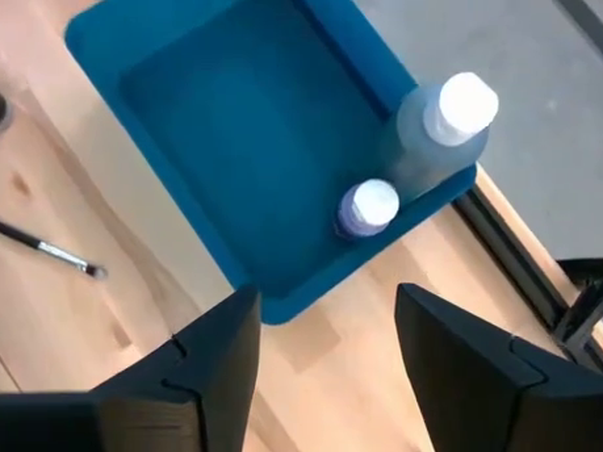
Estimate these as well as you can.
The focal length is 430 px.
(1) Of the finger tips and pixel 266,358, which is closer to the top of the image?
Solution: The finger tips.
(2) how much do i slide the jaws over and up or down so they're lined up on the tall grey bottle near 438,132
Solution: 5.6 cm to the right and 2.9 cm up.
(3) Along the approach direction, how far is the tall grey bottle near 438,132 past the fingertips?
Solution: Around 11.2 cm.
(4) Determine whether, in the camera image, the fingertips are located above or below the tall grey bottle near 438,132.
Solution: Below.
